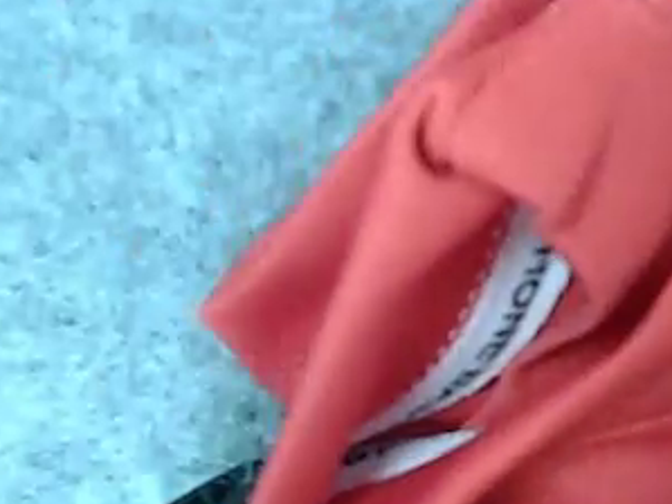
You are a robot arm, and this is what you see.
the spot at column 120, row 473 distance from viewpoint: 5 inches.
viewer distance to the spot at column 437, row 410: 4 inches.
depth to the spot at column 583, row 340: 4 inches.
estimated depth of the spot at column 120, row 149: 4 inches.
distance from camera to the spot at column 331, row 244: 4 inches.
